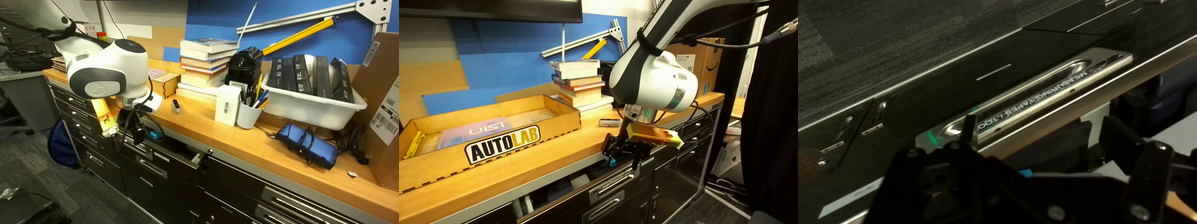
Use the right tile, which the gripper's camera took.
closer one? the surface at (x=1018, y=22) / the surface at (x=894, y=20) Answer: the surface at (x=894, y=20)
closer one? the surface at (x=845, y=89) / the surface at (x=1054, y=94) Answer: the surface at (x=1054, y=94)
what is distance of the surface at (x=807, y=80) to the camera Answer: 32.9 inches
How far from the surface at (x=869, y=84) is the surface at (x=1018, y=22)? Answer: 26.1 inches
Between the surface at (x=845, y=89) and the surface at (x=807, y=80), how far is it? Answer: 4.8 inches
